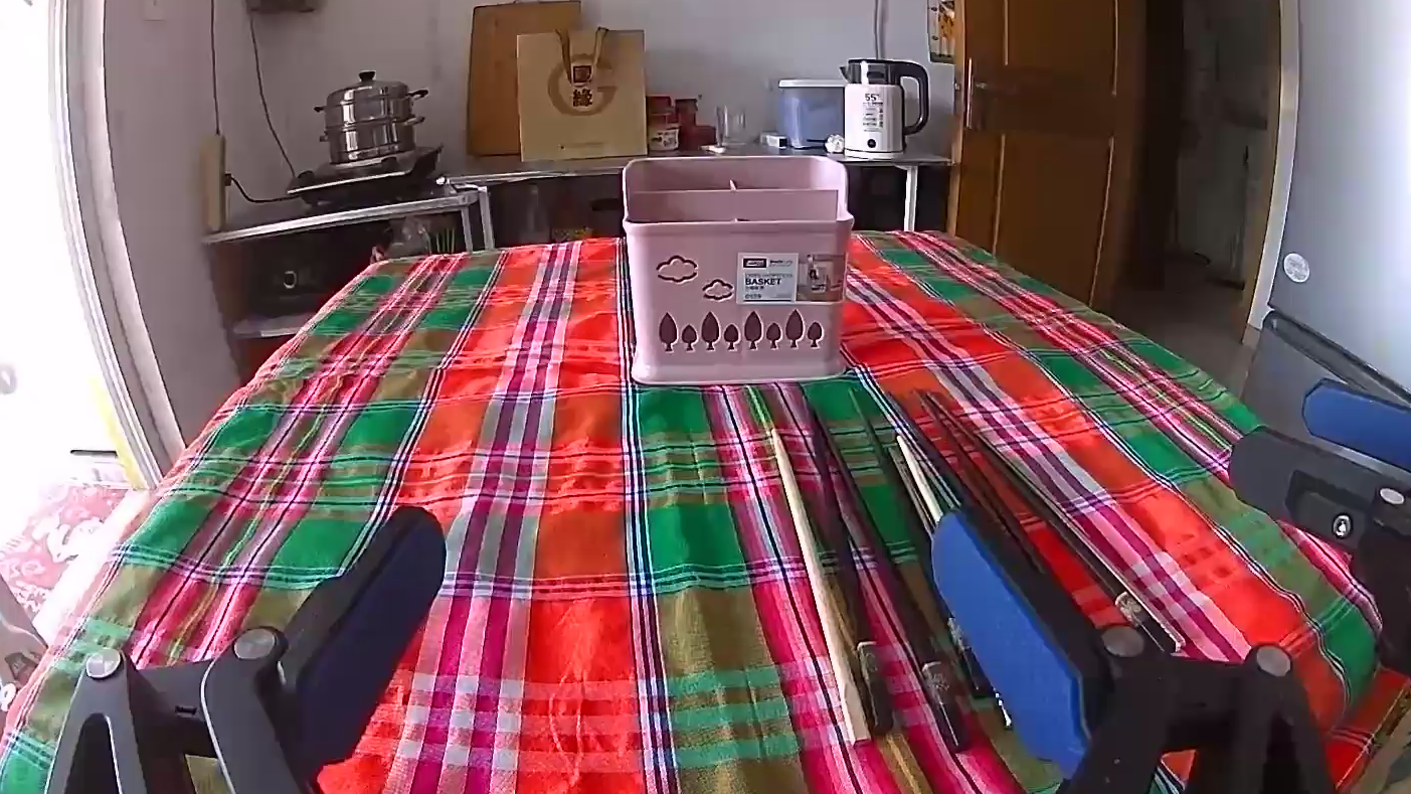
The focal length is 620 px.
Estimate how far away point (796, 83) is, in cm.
150.2
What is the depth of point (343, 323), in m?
0.52
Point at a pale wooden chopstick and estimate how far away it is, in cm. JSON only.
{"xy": [846, 686], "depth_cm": 19.1}
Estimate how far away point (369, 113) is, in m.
1.28
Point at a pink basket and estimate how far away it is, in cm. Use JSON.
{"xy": [739, 246], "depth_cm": 38.3}
